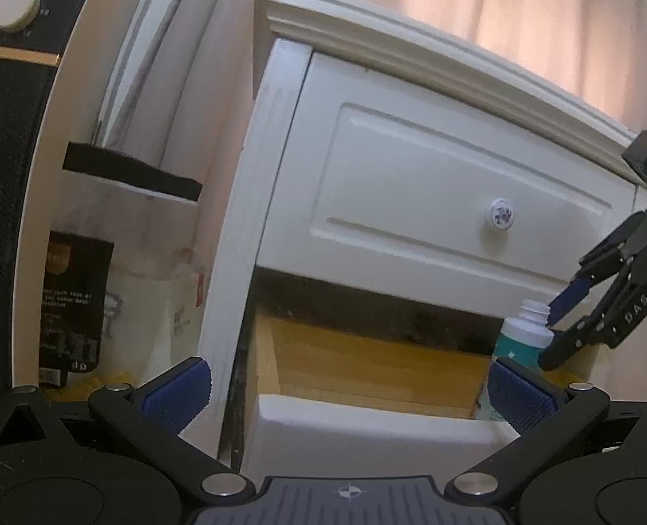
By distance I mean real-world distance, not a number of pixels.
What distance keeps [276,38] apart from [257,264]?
0.607 feet

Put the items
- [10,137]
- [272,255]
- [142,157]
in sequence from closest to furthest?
[10,137]
[272,255]
[142,157]

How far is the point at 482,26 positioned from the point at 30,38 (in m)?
0.90

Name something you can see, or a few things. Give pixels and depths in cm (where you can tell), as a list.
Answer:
- bottle (523, 334)
- white nightstand (406, 168): 34.8 cm

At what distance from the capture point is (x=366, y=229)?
1.151 ft

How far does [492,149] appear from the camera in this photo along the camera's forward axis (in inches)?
14.06

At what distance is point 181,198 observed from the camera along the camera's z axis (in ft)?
1.42

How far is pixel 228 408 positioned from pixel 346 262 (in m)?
0.16

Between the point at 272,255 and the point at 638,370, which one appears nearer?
the point at 272,255

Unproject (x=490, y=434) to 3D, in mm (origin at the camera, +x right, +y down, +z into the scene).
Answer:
(59, 62, 135)

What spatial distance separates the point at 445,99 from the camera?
344mm

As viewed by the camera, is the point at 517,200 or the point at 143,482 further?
the point at 517,200

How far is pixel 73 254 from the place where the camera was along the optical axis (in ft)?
1.34

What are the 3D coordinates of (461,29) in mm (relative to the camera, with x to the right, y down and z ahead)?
(289, -498, 779)

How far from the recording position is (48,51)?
0.22 metres

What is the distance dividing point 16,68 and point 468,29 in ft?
2.79

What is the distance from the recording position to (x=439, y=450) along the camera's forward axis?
130 millimetres

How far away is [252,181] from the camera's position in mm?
326
